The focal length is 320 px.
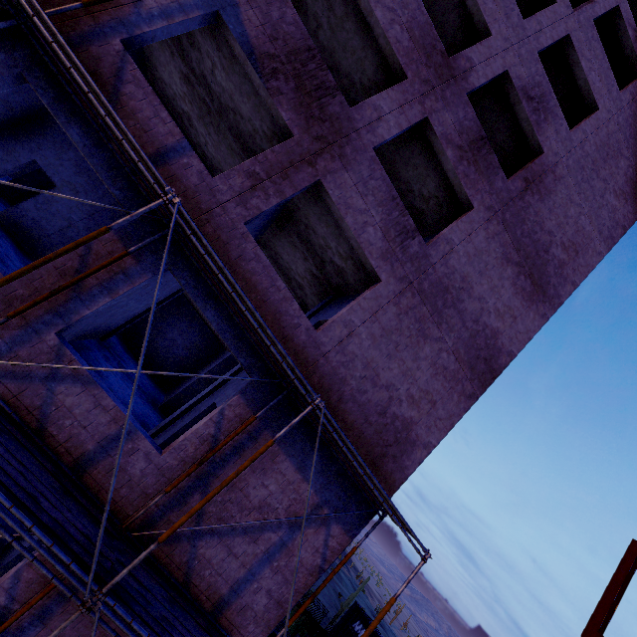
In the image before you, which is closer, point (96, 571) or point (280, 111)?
point (96, 571)

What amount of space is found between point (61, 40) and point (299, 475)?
330 inches

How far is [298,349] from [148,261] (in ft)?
11.6

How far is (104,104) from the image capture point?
4.80m

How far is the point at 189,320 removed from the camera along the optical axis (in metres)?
17.5

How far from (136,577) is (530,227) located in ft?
43.5

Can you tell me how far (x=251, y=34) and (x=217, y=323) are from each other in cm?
645

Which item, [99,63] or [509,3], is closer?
[99,63]

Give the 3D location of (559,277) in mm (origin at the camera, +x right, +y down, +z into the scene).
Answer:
(8218, -1406, 10844)

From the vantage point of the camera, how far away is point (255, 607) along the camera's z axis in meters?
6.71

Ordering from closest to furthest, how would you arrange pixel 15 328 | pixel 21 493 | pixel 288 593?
1. pixel 21 493
2. pixel 15 328
3. pixel 288 593

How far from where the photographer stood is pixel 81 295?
18.8ft

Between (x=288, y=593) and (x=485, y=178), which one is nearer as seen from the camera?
(x=288, y=593)

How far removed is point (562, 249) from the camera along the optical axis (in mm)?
10953

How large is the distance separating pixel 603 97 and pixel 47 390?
19.5 m

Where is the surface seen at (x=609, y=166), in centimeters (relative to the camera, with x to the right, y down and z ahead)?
(1113, -580, 1217)

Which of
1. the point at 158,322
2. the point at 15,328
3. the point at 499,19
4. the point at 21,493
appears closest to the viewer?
the point at 21,493

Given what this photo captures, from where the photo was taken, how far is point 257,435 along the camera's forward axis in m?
6.84

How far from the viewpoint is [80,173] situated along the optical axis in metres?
12.5

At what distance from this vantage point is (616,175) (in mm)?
12336

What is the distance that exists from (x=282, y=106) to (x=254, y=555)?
9.88m

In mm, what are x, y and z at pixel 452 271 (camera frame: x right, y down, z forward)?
(3803, -1343, 9047)

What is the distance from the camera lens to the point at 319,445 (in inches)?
290
